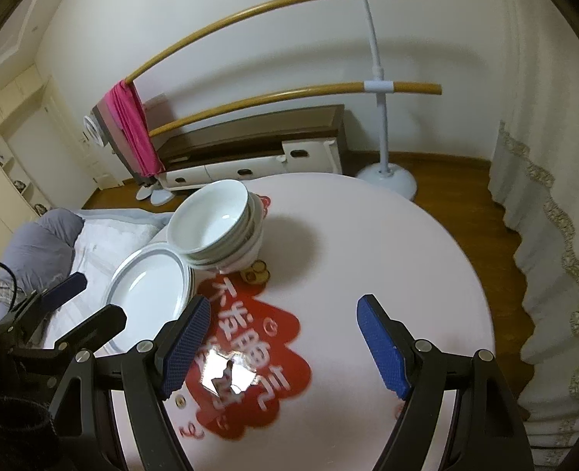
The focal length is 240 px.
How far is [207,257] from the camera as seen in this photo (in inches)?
9.83

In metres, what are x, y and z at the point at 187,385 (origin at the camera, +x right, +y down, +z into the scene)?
(-0.123, 0.184, 0.227)

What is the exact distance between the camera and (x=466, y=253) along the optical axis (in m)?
0.875

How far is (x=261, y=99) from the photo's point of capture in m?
0.997

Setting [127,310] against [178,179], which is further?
[178,179]

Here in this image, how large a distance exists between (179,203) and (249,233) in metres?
1.729

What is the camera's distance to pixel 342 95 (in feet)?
3.850

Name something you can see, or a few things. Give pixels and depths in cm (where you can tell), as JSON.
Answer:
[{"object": "stacked bowls", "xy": [218, 228]}, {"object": "red sticker", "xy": [256, 351], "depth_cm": 24.0}]

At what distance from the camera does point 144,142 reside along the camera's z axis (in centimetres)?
136.9

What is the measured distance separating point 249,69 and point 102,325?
1.474m

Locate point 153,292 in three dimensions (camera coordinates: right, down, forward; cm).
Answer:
(-21.1, 8.9, 31.8)

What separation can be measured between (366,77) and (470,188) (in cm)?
87.7

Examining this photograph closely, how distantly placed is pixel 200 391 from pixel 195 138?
1646mm

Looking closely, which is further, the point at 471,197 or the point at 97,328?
the point at 471,197

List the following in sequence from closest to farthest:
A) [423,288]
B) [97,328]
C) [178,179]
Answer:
1. [97,328]
2. [423,288]
3. [178,179]

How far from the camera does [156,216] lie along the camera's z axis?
2.845 feet

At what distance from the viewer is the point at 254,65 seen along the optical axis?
3.665 feet

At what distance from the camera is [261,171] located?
136.6 cm
